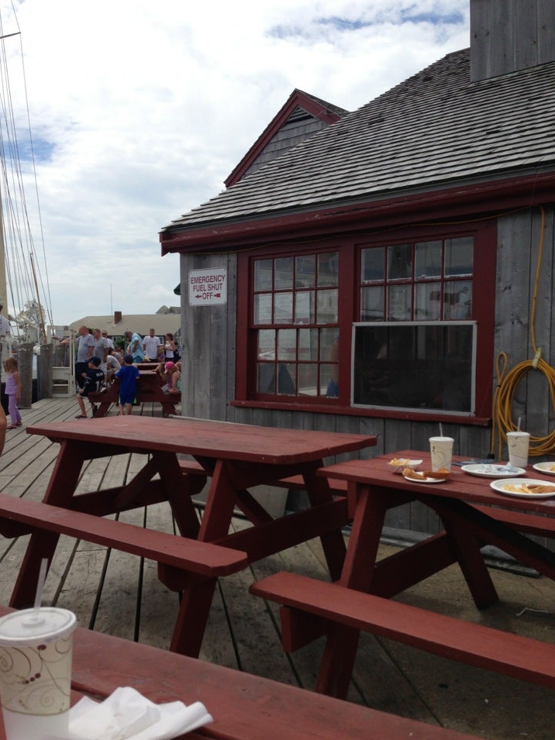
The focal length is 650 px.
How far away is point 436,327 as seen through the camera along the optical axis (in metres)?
5.19

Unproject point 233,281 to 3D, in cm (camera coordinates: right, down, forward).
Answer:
(-44, -88, 646)

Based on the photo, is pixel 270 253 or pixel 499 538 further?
pixel 270 253

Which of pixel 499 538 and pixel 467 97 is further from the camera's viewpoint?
pixel 467 97

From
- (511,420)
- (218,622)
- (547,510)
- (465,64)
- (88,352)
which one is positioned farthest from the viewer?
(88,352)

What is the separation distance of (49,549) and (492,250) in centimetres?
368

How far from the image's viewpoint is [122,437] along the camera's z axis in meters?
3.84

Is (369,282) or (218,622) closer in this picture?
(218,622)

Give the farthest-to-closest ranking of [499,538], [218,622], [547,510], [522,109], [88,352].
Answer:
[88,352], [522,109], [218,622], [499,538], [547,510]

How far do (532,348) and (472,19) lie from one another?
487 centimetres

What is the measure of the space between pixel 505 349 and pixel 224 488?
253 centimetres

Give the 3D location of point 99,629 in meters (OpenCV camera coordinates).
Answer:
(-0.98, 1.44, 3.59)

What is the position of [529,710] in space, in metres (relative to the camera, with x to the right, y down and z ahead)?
(1.11, 1.51, 2.87)

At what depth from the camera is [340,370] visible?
18.8 ft

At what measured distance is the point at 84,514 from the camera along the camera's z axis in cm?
368

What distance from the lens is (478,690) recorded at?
304cm

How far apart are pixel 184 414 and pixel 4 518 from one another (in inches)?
128

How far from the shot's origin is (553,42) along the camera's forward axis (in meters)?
6.95

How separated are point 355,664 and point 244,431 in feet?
5.38

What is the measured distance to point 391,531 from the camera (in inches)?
211

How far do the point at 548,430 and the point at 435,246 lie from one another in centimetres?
165

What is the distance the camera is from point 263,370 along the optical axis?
6.43 metres

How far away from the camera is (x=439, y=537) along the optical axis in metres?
3.65
